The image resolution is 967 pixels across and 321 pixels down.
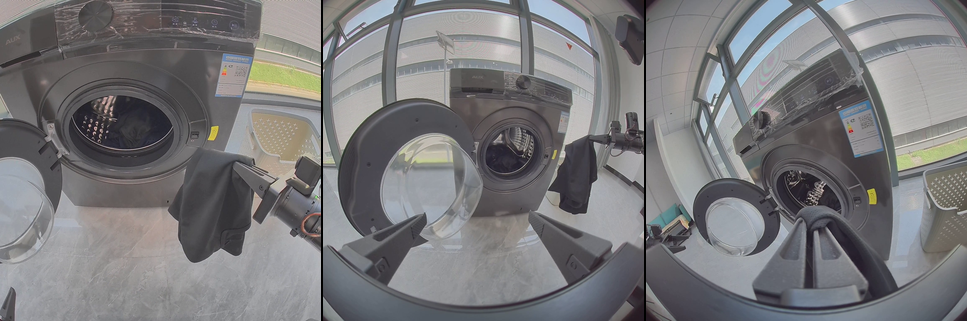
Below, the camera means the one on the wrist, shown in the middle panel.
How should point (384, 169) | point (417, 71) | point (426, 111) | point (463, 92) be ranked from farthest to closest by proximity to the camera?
point (417, 71) > point (463, 92) > point (426, 111) > point (384, 169)

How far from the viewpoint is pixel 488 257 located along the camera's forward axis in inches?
18.35

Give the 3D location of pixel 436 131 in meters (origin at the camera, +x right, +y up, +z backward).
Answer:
(-0.118, 0.073, -0.252)

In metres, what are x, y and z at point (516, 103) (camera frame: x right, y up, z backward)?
(0.142, 0.238, -0.414)

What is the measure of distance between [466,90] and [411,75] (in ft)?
3.517

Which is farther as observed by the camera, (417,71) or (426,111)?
(417,71)

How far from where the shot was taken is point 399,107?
15.8 centimetres

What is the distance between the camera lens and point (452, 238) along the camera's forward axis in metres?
0.545

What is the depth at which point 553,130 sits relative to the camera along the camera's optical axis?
19.03 inches

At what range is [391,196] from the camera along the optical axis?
0.178 meters

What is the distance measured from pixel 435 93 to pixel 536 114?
1.056m

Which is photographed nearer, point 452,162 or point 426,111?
point 426,111

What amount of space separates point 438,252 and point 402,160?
58.1 centimetres

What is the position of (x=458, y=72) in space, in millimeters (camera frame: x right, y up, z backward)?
(-92, 338, -338)

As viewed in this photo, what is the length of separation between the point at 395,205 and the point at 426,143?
16.5 cm

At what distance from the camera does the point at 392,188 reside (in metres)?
0.181

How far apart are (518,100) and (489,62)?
0.899 metres

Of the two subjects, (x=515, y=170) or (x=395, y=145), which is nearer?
(x=395, y=145)

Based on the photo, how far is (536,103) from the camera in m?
0.420

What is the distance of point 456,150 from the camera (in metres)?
0.309

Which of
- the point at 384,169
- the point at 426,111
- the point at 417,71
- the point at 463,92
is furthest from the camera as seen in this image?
the point at 417,71

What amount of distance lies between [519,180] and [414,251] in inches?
28.59

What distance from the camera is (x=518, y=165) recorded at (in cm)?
67.5
